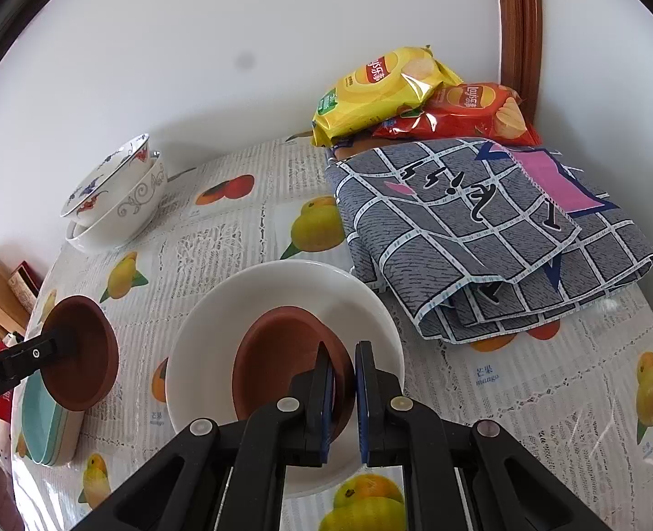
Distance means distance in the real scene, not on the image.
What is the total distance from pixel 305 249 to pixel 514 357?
0.186 metres

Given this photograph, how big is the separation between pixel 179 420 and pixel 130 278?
0.229 metres

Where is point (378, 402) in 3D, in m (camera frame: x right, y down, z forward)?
(0.015, 0.041, 0.076)

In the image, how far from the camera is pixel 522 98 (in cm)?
34.6

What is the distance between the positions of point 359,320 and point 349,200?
9.3cm

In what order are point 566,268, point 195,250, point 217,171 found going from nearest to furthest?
point 566,268
point 195,250
point 217,171

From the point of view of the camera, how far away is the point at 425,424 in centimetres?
6.3

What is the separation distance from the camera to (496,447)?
5.0cm

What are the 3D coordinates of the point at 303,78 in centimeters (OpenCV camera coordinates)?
(-4.0, -28.4, 35.7)

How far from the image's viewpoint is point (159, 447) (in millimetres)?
152

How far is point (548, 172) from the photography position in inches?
7.46

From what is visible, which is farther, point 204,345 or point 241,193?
point 241,193

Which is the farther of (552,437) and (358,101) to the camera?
(358,101)

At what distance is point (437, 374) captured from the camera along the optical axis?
15.4 cm

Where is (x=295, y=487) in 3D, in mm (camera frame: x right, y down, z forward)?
(-14, 88, 86)

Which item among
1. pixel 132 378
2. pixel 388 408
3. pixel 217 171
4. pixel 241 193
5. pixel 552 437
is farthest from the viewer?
pixel 217 171

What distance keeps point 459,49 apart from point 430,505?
1.767ft

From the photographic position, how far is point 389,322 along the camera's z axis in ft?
0.402

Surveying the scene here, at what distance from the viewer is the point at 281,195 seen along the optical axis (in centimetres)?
30.1

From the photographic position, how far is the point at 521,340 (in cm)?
15.2

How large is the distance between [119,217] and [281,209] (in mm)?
208

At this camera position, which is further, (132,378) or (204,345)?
(132,378)

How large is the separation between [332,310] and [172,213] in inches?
11.62
